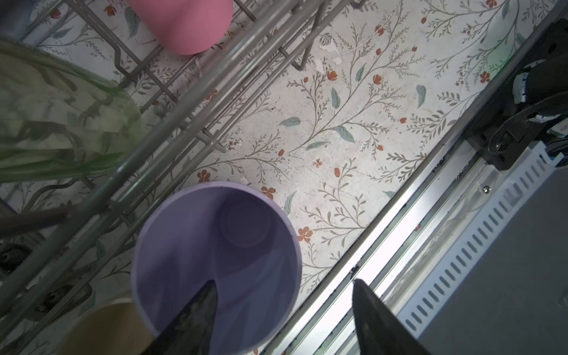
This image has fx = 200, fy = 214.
1. If I'm looking through this camera, how far away is the pink cup? Round it.
around 15 centimeters
2. Determine the lateral and vertical displacement of the end effector required to align it with the pink cup in the gripper frame. Round it.
left: 7 centimeters, up: 12 centimeters
